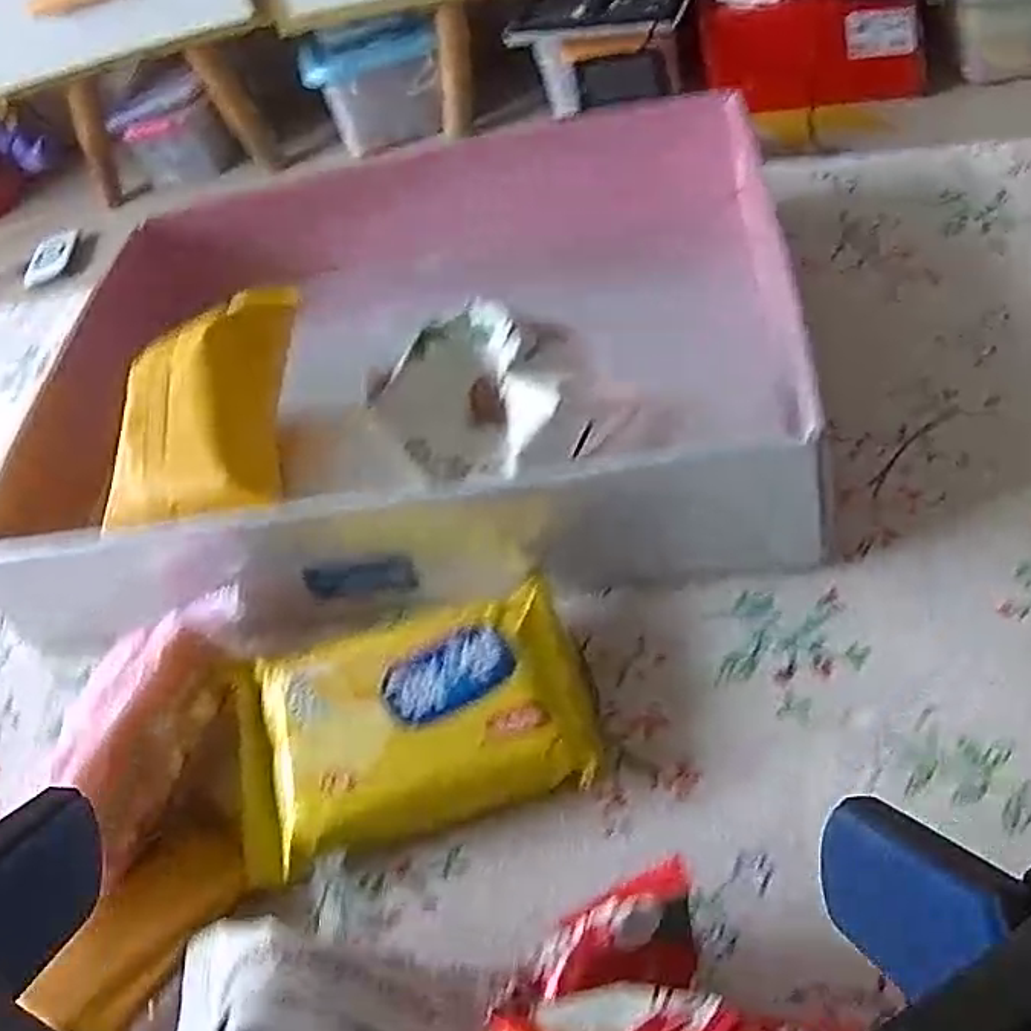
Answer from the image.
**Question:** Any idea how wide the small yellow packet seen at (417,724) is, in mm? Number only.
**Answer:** 52

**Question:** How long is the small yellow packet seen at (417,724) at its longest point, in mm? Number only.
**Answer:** 80

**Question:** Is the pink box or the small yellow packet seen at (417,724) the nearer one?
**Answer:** small yellow packet

